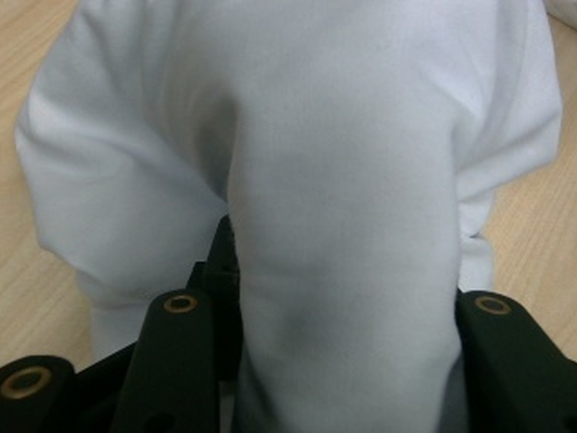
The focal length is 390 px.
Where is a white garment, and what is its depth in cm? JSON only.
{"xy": [334, 119], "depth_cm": 6.0}
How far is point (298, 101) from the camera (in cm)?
6.2
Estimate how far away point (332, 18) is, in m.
0.06
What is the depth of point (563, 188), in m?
0.15
